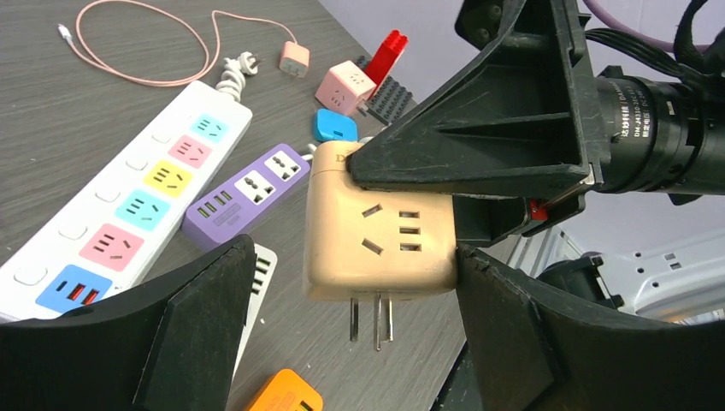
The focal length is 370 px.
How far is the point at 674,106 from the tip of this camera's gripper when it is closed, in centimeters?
15.6

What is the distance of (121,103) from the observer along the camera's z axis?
0.404m

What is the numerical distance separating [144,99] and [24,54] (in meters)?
0.112

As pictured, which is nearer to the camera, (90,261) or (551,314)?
(551,314)

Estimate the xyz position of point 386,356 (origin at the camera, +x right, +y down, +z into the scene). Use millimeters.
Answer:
(26, 163, 401)

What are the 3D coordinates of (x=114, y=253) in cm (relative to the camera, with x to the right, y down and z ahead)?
(-20.0, 3.8, 29.5)

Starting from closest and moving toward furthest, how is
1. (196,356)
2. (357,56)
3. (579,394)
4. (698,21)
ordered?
1. (579,394)
2. (196,356)
3. (698,21)
4. (357,56)

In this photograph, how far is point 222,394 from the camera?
0.116 m

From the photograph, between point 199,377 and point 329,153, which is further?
point 329,153

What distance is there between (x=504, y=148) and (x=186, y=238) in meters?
0.321

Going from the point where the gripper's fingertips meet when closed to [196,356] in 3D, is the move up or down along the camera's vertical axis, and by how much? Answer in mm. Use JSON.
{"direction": "down", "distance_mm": 21}

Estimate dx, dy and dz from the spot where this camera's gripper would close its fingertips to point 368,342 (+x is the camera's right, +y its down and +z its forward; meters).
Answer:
(0.010, 0.129, 0.250)

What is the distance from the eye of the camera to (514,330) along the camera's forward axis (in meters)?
0.093

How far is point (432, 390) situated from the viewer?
1.339 feet

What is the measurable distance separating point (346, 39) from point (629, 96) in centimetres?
64.6

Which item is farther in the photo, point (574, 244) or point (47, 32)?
point (574, 244)

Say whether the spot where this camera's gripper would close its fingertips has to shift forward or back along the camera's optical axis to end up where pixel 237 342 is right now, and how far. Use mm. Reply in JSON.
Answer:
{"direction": "back", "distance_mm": 20}

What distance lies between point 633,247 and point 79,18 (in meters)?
0.925

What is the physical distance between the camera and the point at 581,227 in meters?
0.721

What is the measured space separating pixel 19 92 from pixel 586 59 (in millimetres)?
473

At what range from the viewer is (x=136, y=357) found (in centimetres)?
7.0

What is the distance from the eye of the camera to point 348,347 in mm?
386

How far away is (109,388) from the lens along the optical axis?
0.063 meters

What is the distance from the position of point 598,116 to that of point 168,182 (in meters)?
0.347

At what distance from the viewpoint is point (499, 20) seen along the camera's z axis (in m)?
0.216

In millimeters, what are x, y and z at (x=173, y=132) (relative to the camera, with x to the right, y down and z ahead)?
(-197, -77, 383)

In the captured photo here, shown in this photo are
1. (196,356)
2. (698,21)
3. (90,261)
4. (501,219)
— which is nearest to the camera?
(196,356)
